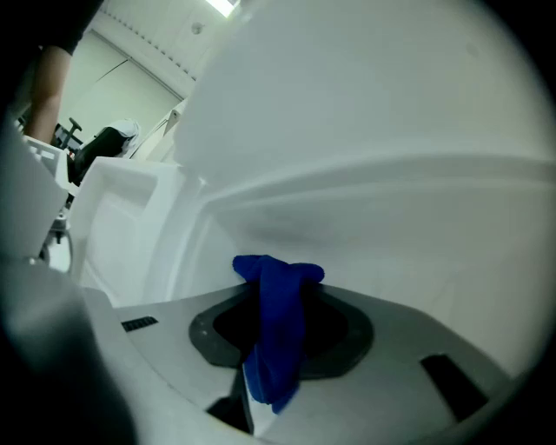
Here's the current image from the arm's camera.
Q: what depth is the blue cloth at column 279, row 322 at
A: ~8.1 centimeters
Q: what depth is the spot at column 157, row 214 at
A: ~8.2 centimeters
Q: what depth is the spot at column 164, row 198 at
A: ~8.7 centimeters
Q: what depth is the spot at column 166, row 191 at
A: ~8.9 centimeters
